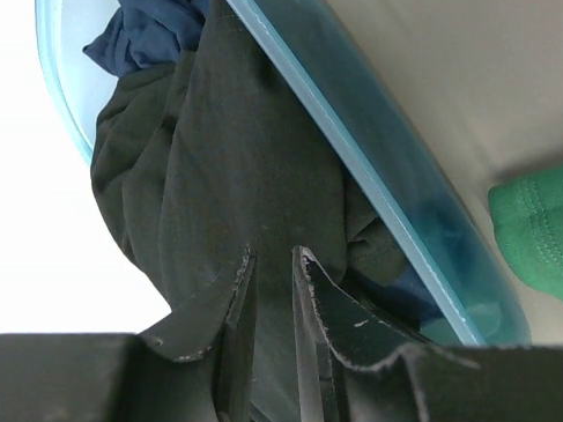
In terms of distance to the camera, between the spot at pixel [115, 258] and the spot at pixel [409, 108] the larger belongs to the spot at pixel [115, 258].
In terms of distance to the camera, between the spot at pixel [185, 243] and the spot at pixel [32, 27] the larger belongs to the spot at pixel [32, 27].
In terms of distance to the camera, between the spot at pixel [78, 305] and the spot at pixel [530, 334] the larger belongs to the spot at pixel [78, 305].
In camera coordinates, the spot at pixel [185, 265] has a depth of 0.218 m.
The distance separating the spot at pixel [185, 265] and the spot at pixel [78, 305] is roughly 0.162 m.
